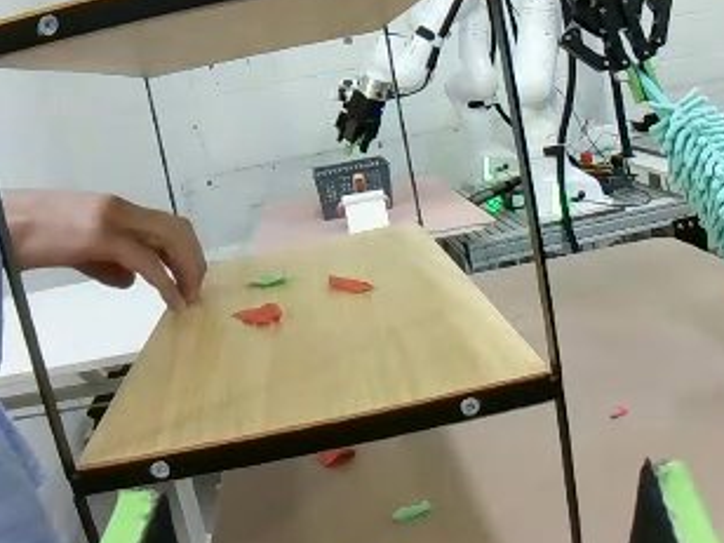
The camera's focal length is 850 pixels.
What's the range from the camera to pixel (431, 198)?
about 2352 millimeters
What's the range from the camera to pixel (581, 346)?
about 803 millimeters
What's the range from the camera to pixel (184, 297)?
about 558 millimeters
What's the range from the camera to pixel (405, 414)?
about 333 millimeters
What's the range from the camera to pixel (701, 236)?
about 2098 millimeters
